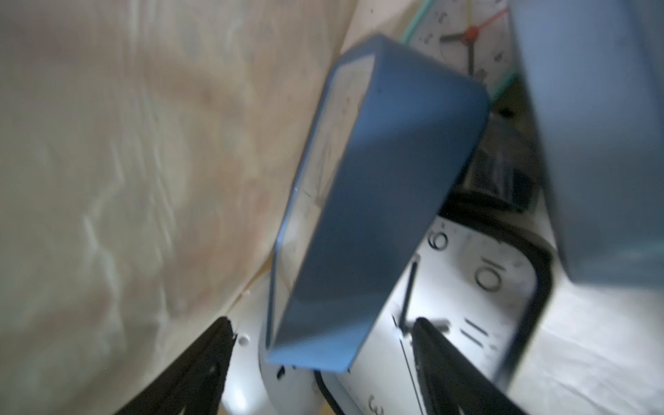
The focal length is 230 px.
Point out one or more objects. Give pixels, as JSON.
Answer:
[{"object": "canvas bag", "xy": [107, 179]}, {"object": "blue rectangular alarm clock", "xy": [377, 179]}, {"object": "white-faced clock", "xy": [467, 287]}]

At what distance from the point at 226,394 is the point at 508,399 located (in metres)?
0.156

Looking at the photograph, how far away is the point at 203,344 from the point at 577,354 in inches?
6.27

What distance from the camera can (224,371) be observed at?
0.293 ft

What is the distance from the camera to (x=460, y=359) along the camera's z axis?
0.231 feet

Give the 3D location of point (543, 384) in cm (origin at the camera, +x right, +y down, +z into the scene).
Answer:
(10.6, 8.2, 11.3)

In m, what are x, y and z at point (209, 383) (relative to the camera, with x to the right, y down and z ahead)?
(-0.040, 0.059, 0.081)

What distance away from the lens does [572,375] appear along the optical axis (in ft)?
0.351

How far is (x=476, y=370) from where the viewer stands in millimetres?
66

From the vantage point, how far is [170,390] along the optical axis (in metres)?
0.061

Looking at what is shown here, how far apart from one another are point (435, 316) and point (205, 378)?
12.1cm

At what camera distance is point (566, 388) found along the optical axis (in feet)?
0.355

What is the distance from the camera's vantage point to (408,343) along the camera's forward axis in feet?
0.481

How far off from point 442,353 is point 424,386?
2.2 centimetres

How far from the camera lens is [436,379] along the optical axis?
0.078 meters
